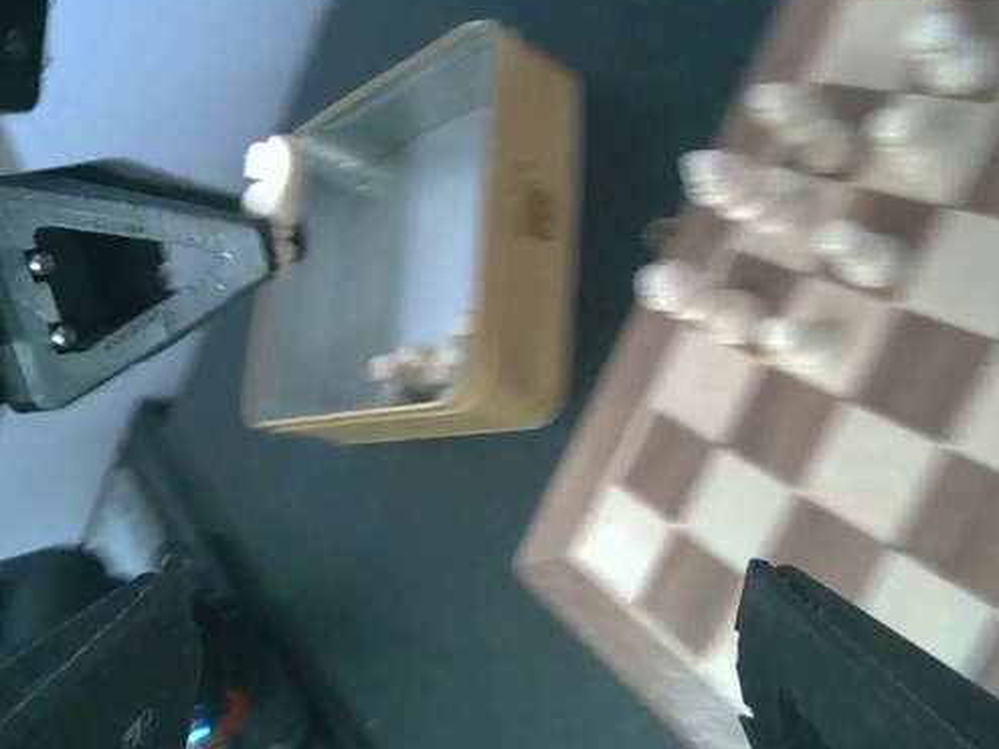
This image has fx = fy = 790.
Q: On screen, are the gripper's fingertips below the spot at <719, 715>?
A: Nope.
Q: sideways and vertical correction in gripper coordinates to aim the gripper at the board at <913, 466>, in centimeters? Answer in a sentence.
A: To center the board at <913, 466> on the tool axis, the gripper moves 12.2cm to the right and 5.4cm down.
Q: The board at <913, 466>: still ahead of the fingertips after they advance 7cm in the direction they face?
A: yep
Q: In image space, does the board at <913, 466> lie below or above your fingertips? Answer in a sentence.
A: In the picture, the board at <913, 466> is above the fingertips.
